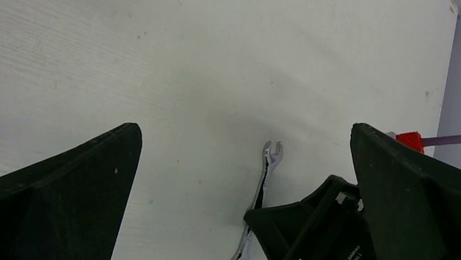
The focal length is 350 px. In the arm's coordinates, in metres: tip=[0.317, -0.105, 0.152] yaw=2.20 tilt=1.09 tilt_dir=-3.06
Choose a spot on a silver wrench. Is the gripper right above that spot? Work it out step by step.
Silver wrench: at (272, 156)
Going straight down, the gripper lands at: (100, 109)
Offset right in the image ≈ 0.191 m
Offset up in the image ≈ -0.065 m
Image right, in the arm's axes = (cos(yaw), sin(yaw)) = (cos(2.20), sin(2.20)) = (-0.589, 0.808)
Image up, in the arm's axes = (-sin(yaw), cos(yaw)) = (-0.808, -0.589)
Move = offset right * image right + offset up * image up = 0.191 * (-0.589, 0.808) + (-0.065) * (-0.808, -0.589) = (-0.060, 0.193) m
Goal = tip + move = (0.317, -0.105) + (-0.060, 0.193) = (0.257, 0.088) m
Length of the move = sqrt((-0.060)^2 + 0.193^2) = 0.202 m
Lined up (within 0.02 m)? 0.202 >= 0.02, so no
